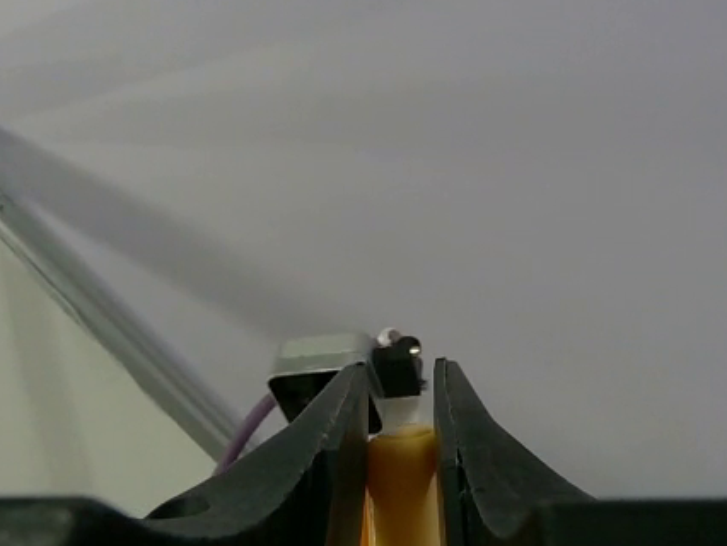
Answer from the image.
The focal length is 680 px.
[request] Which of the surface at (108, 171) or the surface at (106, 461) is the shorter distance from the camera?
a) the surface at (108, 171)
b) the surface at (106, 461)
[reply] a)
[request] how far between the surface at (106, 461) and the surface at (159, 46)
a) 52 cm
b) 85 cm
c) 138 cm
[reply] a)
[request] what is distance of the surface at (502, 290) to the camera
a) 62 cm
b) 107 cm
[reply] a)
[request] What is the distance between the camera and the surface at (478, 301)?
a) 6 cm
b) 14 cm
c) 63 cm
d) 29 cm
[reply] c)
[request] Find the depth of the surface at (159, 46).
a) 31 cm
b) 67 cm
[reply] b)
